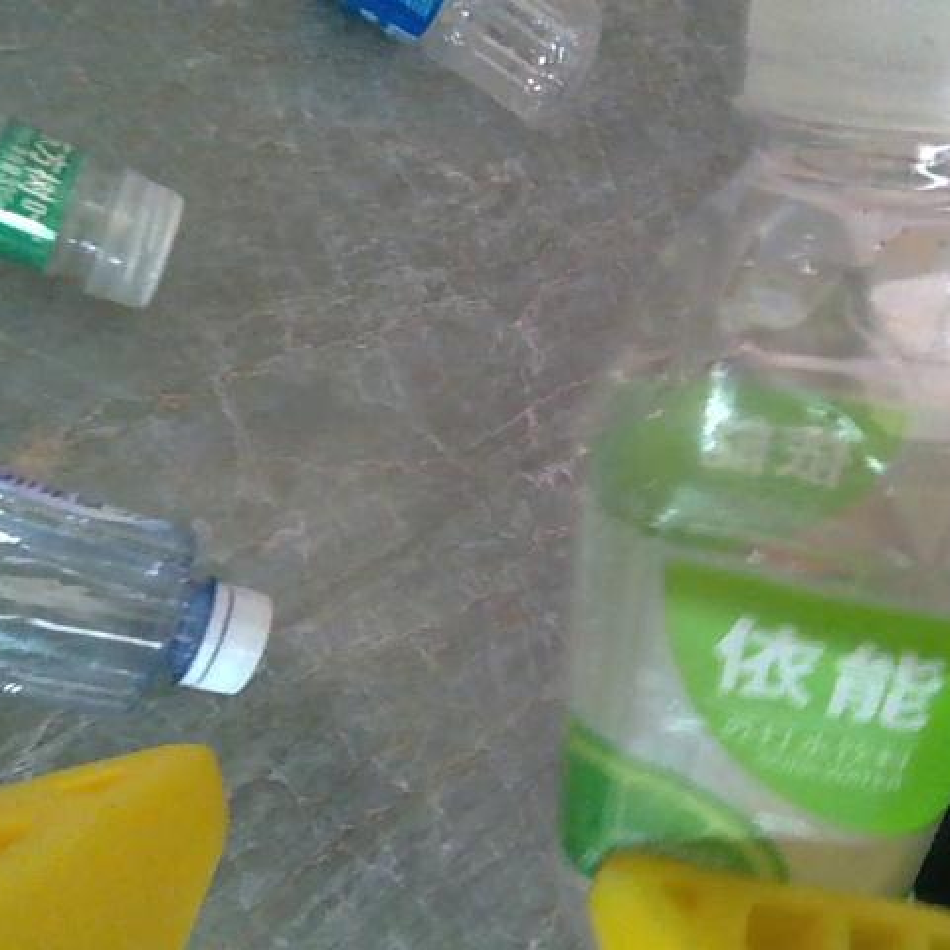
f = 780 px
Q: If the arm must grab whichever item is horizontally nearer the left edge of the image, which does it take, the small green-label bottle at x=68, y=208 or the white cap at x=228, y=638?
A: The small green-label bottle.
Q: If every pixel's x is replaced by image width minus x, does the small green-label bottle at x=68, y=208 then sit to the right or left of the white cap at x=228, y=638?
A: Right.
